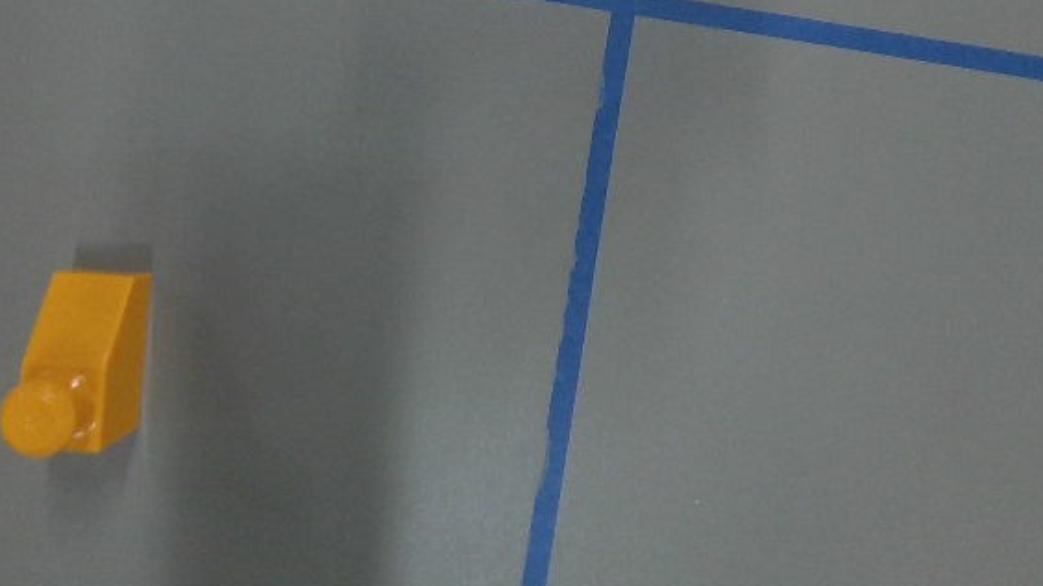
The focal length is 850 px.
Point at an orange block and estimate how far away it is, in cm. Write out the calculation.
Location: (76, 400)
Edge pixels: (67, 449), (82, 272)
Size in the image = sqrt((82 - 67)^2 + (449 - 272)^2) = 178 px
Physical size ≈ 6.6 cm
Depth = focal length * physical size / size in the image = 850 * 6.6 / 178 = 31.5 cm
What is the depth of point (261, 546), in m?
0.34
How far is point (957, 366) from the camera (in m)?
0.35
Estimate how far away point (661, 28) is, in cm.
35.5
